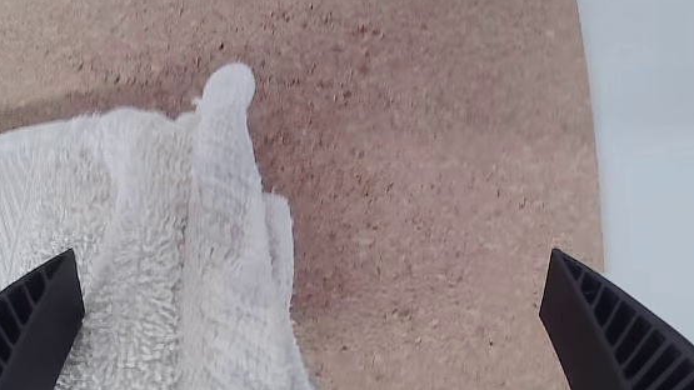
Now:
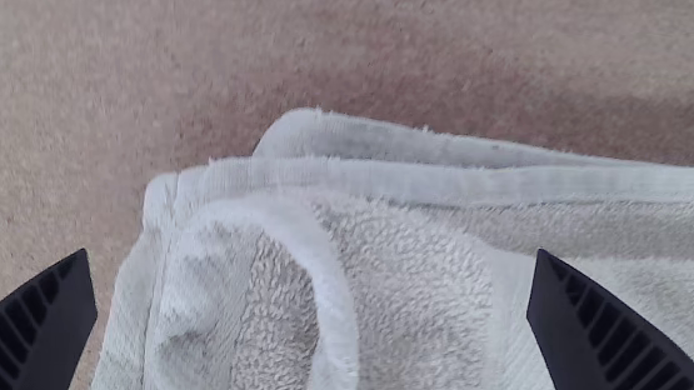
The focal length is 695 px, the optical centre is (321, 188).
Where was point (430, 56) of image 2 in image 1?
out of view
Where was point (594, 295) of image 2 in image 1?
on the gripper
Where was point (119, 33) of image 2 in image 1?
out of view
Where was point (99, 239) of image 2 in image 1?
out of view
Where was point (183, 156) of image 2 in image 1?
out of view
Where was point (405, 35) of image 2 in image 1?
out of view
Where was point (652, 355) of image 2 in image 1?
on the gripper
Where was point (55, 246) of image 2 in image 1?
out of view
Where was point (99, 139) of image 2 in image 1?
out of view
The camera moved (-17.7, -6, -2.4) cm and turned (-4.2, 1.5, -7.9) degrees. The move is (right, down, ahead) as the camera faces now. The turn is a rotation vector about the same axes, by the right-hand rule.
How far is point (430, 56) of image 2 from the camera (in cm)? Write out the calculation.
Match in image 1: out of view, so can't triangulate
Depth by eye ~ 19.3 cm
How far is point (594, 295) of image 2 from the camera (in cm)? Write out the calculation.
Match in image 1: it moves with the camera, so can't triangulate
Depth by eye ~ 11.3 cm
